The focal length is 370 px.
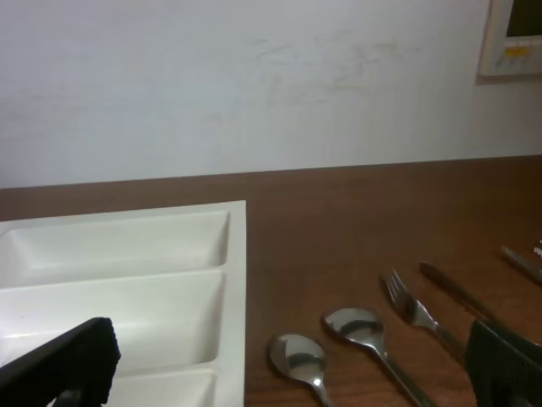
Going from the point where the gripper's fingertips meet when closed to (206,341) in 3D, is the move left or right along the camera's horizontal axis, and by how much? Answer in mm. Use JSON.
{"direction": "left", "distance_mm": 59}

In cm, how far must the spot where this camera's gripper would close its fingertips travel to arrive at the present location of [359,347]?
23.0

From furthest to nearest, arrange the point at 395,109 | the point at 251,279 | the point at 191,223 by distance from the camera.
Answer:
the point at 395,109
the point at 191,223
the point at 251,279

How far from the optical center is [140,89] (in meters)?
0.559

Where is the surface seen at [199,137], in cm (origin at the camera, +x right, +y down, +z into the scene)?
(-11.4, -10.6, 59.5)

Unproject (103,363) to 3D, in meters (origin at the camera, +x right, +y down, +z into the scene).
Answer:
(-0.041, 0.039, 0.091)

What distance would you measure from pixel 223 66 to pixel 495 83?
42.1 cm

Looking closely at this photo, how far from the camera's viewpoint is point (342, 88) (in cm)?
55.8

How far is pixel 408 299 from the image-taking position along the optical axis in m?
0.331

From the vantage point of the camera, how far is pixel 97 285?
0.323 metres

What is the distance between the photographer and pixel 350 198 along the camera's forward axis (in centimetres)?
52.2

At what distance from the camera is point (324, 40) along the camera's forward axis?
0.525 m

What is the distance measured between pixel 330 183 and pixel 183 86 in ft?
0.876

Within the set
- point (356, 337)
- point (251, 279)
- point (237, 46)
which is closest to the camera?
point (356, 337)

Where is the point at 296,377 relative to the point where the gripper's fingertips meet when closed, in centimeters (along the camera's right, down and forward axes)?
(1.5, 9.6, 18.0)

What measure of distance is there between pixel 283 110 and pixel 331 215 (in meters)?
0.195

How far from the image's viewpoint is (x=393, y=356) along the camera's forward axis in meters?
0.287

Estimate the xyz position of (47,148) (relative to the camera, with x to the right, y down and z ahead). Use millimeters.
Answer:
(-359, -88, 602)

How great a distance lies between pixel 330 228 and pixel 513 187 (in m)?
0.294

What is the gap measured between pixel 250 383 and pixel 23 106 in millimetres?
545

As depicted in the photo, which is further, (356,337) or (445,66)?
(445,66)

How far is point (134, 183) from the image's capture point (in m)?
0.617

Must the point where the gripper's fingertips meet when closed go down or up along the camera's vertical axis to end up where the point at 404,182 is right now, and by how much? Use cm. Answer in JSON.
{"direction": "up", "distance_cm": 6.7}

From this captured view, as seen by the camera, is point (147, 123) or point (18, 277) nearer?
point (18, 277)

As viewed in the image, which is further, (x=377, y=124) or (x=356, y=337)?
(x=377, y=124)

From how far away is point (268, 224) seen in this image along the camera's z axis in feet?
1.568

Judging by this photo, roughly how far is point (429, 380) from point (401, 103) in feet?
1.403
